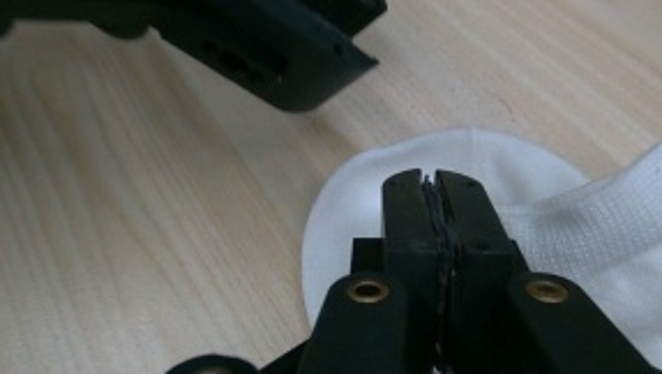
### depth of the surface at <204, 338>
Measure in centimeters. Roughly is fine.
13 centimeters

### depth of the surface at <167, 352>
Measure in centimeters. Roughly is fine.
13 centimeters

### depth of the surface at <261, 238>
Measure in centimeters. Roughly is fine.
14 centimeters

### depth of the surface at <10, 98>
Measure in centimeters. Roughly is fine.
17 centimeters

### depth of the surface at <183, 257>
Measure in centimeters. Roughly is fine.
14 centimeters

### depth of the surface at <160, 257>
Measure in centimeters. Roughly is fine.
14 centimeters

